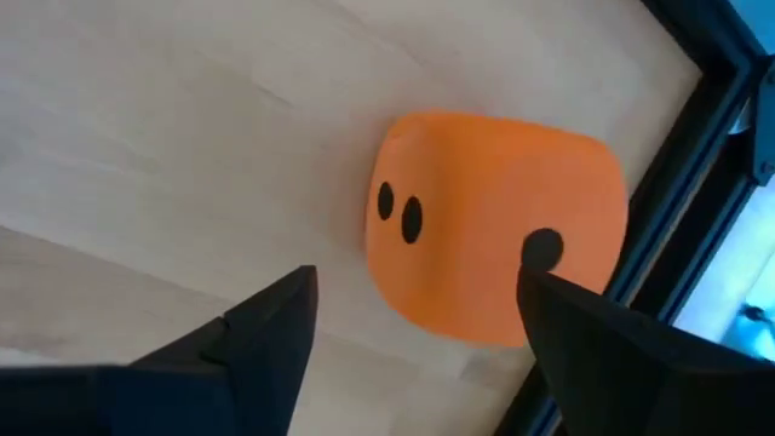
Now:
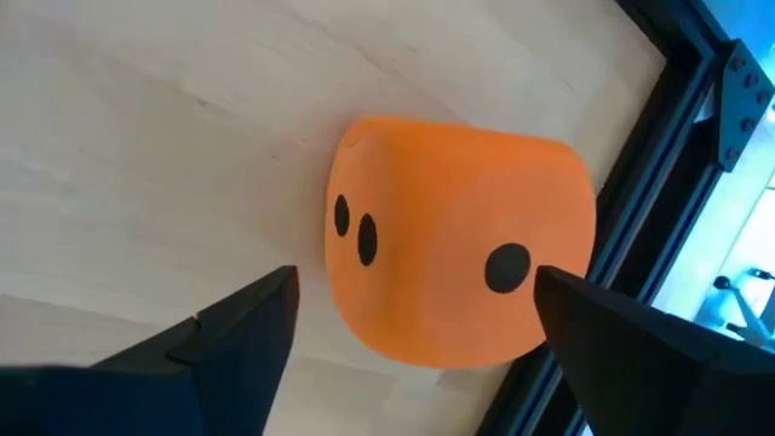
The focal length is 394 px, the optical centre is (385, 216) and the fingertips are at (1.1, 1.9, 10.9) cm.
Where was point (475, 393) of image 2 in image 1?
[498, 387]
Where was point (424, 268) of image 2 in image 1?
[465, 246]
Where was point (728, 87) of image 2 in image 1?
[764, 102]
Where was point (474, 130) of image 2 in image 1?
[516, 123]
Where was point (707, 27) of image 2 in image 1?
[744, 41]
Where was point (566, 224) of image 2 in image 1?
[599, 214]
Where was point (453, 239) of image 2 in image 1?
[493, 220]
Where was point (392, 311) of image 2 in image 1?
[434, 286]
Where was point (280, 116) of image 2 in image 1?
[331, 111]
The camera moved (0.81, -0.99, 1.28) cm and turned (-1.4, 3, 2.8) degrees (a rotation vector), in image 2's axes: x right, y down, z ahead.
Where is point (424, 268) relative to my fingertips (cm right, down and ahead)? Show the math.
In image 1: (465, 246)
Lens distortion: small
Corrected for the turn = (465, 246) rotated by (1.4, -3, -2.8) degrees = (445, 233)
Shift in y = 233 − 268 = -35 px
Pixels from centre = 233 − 216 = 17 px
Depth = (focal length × move down − pixels from centre × move ahead) / shift = (394 × (-0.99) − 17 × 1.28) / (-35) = (-390.06 − 21.76) / (-35) = -411.82 / (-35) = 11.8 cm
Right of the camera = (x − centre x) × depth / focal length = (424 − 385) × 11.8 / 394 = 1.2 cm
Down from the camera = (y − centre y) × depth / focal length = (268 − 216) × 11.8 / 394 = 1.6 cm
From the fingertips = (right, down, depth) − fingertips = (1.2, 1.6, 11.8) − (1.1, 1.9, 10.9) = (0.1, -0.3, 0.9) cm
Between the fingers? maybe
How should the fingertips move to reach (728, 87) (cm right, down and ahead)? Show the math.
In image 1: (764, 102)
Lens distortion: small
Corrected for the turn = (764, 102) rotated by (1.4, -3, -2.8) degrees = (723, 80)
Shift in y = 80 − 87 = -7 px, too small to triangulate
Depth ≈ 23.7 cm
Right of the camera ≈ 20.9 cm
Down from the camera ≈ -7.8 cm
From the fingertips = (right, down, depth) − fingertips = (20.9, -7.8, 23.7) − (1.1, 1.9, 10.9) = (19.8, -9.7, 12.8) cm
Between the fingers? no
